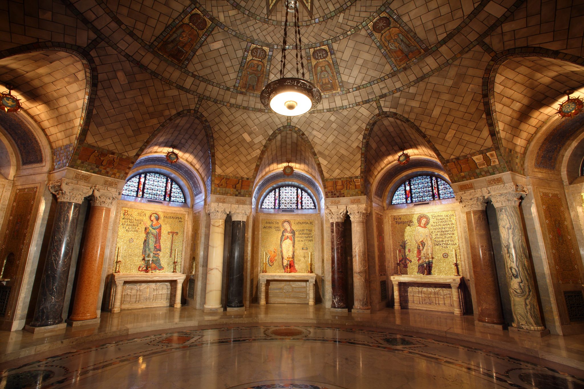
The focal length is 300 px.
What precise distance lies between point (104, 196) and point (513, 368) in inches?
409

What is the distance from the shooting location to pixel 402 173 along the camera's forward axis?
1293 centimetres

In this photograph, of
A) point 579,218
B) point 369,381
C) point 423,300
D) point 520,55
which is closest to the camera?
point 369,381

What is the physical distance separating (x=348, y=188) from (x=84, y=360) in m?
8.82

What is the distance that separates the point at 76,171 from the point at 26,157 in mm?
1794

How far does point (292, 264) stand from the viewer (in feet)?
43.9

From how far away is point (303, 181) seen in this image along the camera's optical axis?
14.1 meters

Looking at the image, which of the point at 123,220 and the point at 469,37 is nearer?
the point at 469,37

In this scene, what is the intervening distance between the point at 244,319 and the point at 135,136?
649cm

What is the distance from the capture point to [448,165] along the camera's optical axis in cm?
937

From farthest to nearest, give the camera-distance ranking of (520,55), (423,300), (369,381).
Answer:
(423,300) > (520,55) > (369,381)

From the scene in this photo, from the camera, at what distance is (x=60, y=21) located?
644 cm

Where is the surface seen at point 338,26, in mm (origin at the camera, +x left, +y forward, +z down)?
(-1289, 8492, -4702)

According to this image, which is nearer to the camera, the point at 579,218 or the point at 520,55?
the point at 520,55

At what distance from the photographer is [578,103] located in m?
7.23

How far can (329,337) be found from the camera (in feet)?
24.6

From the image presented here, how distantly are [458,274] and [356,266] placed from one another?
407cm

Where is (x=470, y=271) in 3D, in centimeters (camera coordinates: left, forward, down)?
(-534, 909, 230)

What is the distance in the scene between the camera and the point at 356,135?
34.4 feet

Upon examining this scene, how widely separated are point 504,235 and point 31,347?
11128 mm

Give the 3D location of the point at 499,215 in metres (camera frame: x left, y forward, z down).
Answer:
(-5.64, 8.23, 0.57)

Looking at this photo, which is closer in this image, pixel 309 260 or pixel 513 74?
pixel 513 74

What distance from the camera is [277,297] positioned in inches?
498
